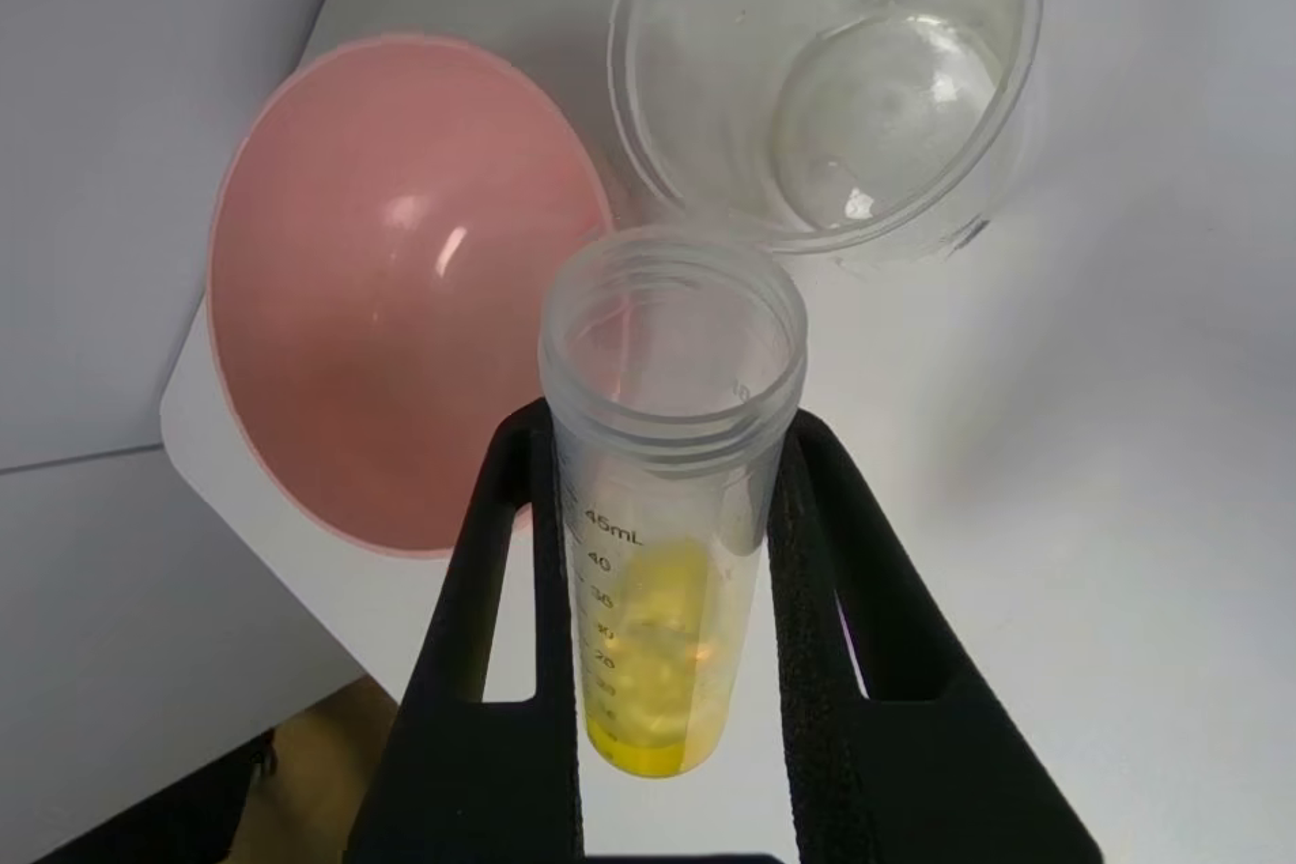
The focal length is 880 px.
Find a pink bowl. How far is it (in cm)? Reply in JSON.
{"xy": [414, 195], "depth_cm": 30.7}
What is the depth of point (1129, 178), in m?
0.237
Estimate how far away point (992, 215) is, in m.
0.254
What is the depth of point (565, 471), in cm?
11.7
